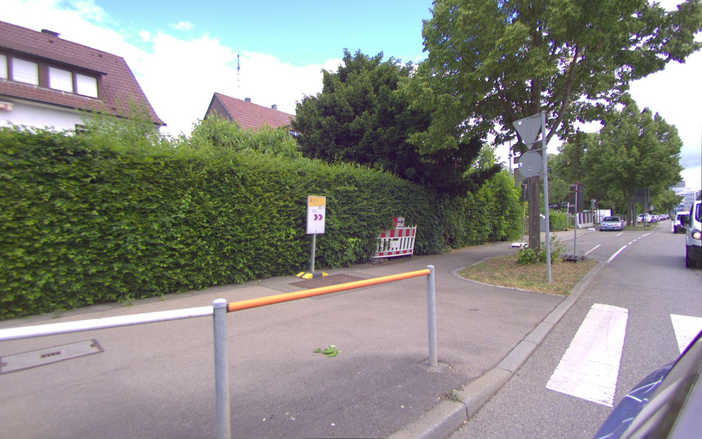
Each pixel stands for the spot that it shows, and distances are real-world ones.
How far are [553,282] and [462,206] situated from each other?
827 cm

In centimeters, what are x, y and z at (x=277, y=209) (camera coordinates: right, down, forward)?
(-152, -13, 798)

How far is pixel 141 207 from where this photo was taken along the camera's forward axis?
6048 mm

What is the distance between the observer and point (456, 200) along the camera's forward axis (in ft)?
49.5

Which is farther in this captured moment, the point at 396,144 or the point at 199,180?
the point at 396,144

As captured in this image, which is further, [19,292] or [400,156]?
[400,156]

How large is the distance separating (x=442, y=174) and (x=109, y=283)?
1048 centimetres

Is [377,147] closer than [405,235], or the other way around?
[405,235]

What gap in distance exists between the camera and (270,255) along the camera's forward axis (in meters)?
7.89

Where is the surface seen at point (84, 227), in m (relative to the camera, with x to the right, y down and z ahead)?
(-3.99, 0.18, 5.54)

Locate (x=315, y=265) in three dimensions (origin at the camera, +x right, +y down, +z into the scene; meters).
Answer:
(-0.78, 1.23, 9.19)

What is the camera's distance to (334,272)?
876 centimetres

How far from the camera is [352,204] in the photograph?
9.80 metres

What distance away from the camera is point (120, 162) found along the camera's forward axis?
19.3 ft

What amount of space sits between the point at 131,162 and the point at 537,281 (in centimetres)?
809

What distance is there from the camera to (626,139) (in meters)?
37.0

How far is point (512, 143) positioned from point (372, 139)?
176 inches

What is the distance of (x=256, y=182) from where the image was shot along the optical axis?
24.8 feet

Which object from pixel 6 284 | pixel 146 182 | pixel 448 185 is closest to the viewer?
pixel 6 284

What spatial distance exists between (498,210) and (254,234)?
47.2 ft

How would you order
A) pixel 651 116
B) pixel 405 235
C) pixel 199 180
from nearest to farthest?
pixel 199 180
pixel 405 235
pixel 651 116

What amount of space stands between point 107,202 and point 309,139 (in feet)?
32.5

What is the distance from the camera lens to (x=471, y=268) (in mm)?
9646
